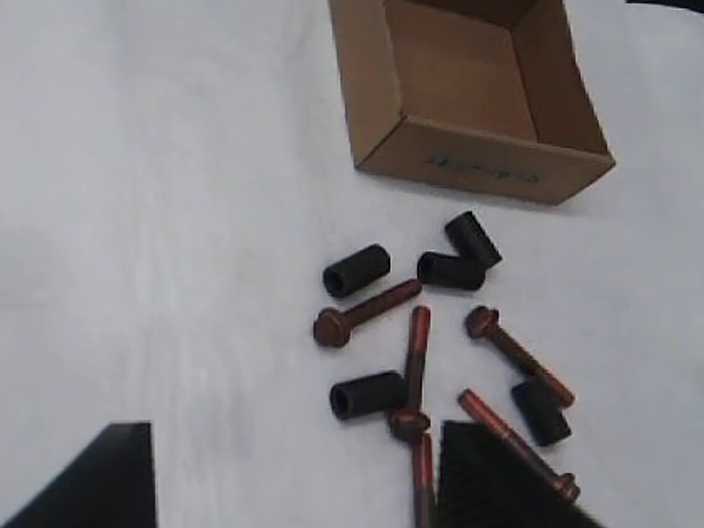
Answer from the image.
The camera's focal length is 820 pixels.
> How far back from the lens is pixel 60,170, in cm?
37.4 centimeters
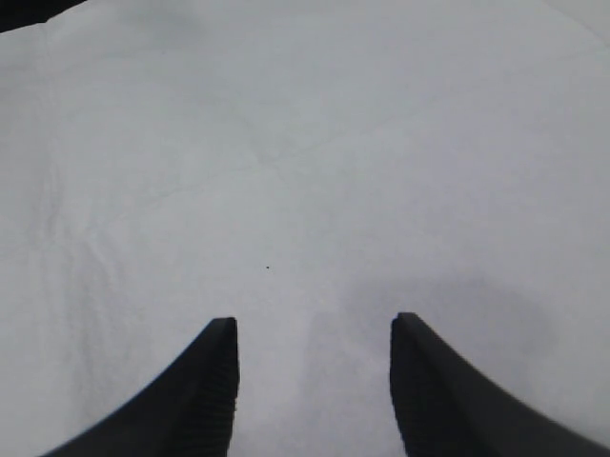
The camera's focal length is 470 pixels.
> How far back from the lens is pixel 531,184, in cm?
24.9 centimeters
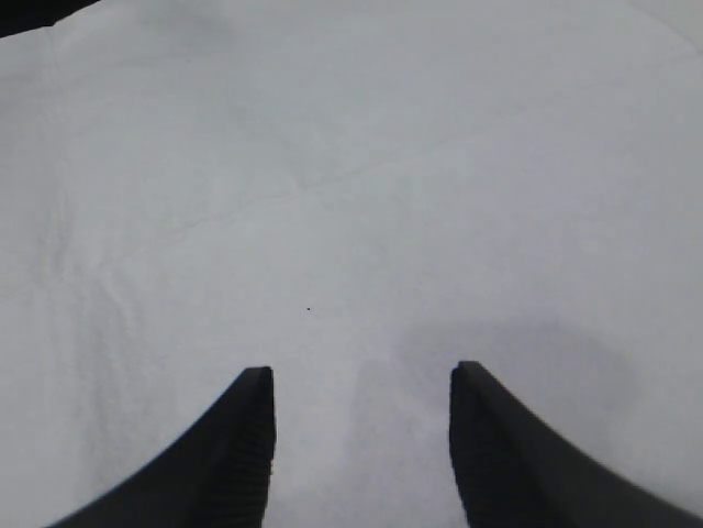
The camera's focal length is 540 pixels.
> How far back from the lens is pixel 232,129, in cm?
32.2 centimeters
